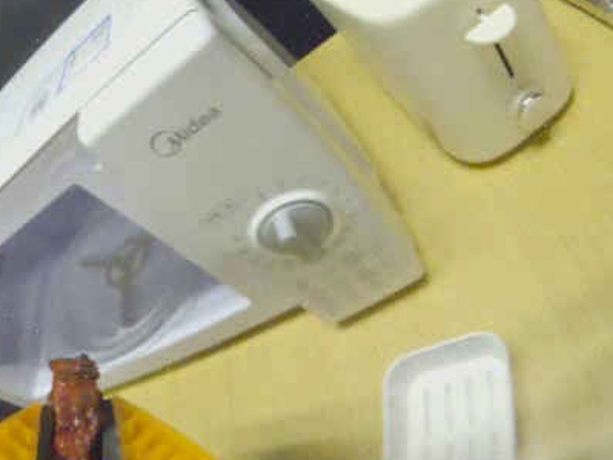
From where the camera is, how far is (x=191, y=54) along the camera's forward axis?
0.177 metres

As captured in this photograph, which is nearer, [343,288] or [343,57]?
[343,288]

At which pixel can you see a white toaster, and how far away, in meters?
(437, 22), 0.286 meters

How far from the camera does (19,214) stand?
231 mm

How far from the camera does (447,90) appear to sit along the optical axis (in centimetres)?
34.0

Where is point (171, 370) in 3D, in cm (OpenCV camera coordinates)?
(-12.3, 15.7, 45.2)

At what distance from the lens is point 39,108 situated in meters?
0.251

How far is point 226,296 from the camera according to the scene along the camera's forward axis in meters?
0.415

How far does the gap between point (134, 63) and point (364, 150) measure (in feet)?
1.087

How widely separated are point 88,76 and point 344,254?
0.189 meters

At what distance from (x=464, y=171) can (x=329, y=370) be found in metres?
0.213

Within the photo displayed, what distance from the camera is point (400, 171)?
45.2 cm

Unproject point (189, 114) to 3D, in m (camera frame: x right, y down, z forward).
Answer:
(-0.047, -0.055, 0.196)

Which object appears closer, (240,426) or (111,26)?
(111,26)

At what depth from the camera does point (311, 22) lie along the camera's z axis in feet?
2.153

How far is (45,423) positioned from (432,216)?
1.163 ft

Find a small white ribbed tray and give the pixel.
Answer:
[447,448]

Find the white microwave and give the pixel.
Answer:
[143,154]

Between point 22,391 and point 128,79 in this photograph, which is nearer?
point 128,79

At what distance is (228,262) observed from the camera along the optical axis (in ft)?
0.918
